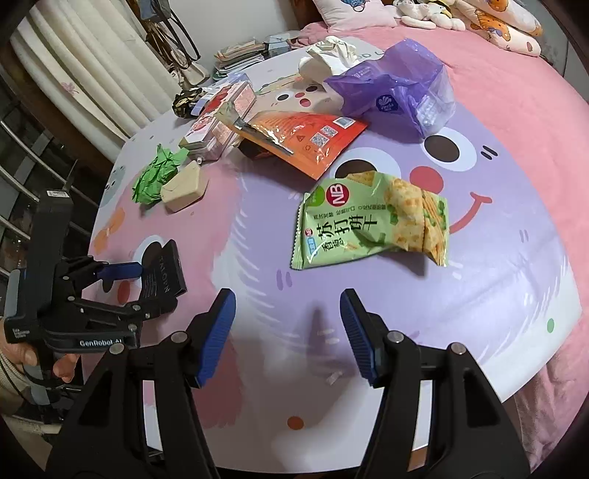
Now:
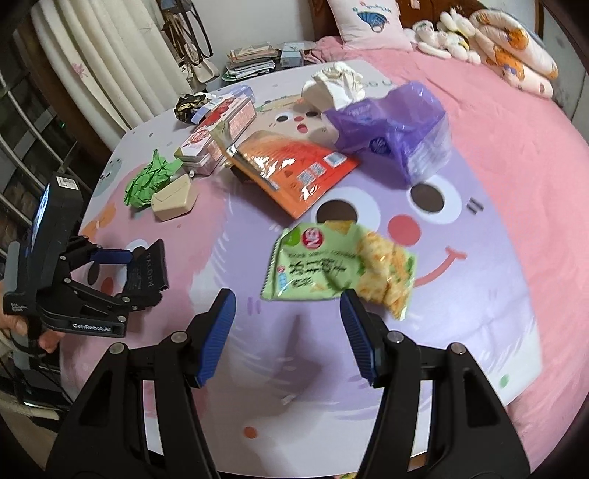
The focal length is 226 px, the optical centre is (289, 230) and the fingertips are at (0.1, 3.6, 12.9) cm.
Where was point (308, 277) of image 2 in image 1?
[338, 238]
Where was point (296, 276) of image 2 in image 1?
[325, 238]
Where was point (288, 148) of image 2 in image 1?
[296, 116]
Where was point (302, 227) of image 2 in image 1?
[324, 185]
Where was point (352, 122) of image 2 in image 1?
[355, 83]
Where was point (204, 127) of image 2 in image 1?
[206, 115]
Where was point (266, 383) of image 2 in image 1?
[307, 362]
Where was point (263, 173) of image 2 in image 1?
[274, 140]
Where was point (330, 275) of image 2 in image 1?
[362, 231]
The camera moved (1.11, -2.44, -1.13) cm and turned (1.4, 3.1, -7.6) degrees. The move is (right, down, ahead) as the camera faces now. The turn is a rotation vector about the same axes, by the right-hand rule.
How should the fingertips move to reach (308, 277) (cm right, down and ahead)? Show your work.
In image 1: (338, 238)
Lens distortion: small
With the camera's turn undone = (338, 238) rotated by (-1.4, -3.1, 7.6) degrees = (324, 249)
Parallax in y = 249 − 277 = -28 px
Pixels from centre = 249 − 230 = 19 px
Depth = (focal length × move down − pixels from centre × move ahead) ÷ parallax = (226 × (-2.44) − 19 × (-1.13)) ÷ (-28) = (-551.44 − (-21.47)) ÷ (-28) = -529.97 ÷ (-28) = 18.9 cm
Right of the camera = (x − centre x) × depth ÷ focal length = (308 − 289) × 18.9 ÷ 226 = 1.6 cm
Down from the camera = (y − centre y) × depth ÷ focal length = (277 − 230) × 18.9 ÷ 226 = 3.9 cm
Offset = (right, down, depth) − fingertips = (1.6, 3.9, 18.9) − (0.1, 3.6, 12.9) = (1.5, 0.3, 6.0) cm
Between the fingers? no
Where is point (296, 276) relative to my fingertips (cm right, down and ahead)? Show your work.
In image 1: (325, 238)
Lens distortion: small
With the camera's turn undone = (325, 238) rotated by (-1.4, -3.1, 7.6) degrees = (311, 247)
Parallax in y = 247 − 276 = -29 px
Pixels from centre = 247 − 230 = 17 px
Depth = (focal length × move down − pixels from centre × move ahead) ÷ parallax = (226 × (-2.44) − 17 × (-1.13)) ÷ (-29) = (-551.44 − (-19.21)) ÷ (-29) = -532.23 ÷ (-29) = 18.4 cm
Right of the camera = (x − centre x) × depth ÷ focal length = (296 − 289) × 18.4 ÷ 226 = 0.6 cm
Down from the camera = (y − centre y) × depth ÷ focal length = (276 − 230) × 18.4 ÷ 226 = 3.7 cm
Offset = (right, down, depth) − fingertips = (0.6, 3.7, 18.4) − (0.1, 3.6, 12.9) = (0.5, 0.1, 5.5) cm
Between the fingers? no
